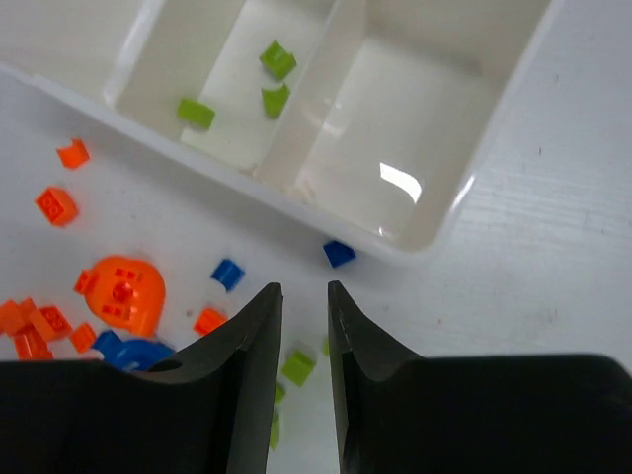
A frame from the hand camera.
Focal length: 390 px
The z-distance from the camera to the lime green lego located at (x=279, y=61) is 24.4 cm.
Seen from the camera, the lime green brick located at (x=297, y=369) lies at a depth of 23.1 cm.
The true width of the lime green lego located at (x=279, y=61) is 2.0 cm.
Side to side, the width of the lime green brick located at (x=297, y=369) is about 1.5 cm.
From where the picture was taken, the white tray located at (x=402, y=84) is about 24.0 cm away.
